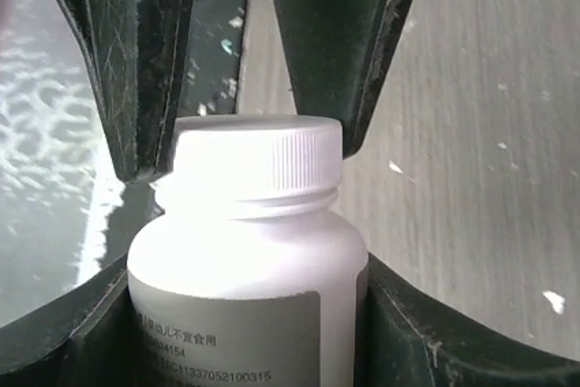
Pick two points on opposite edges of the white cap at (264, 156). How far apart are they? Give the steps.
True size ≈ 3.2 cm
Opposite edges: (174, 159), (342, 155)
Apparent size = √((342 - 174)² + (159 - 155)²) = 168 px
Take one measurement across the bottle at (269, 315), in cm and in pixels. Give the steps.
True size ≈ 4.2 cm
Opposite edges: (137, 315), (359, 315)
Apparent size = 359 - 137 = 222 px
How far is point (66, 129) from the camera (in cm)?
47.8
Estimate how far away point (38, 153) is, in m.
0.487
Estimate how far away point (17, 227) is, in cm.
46.9
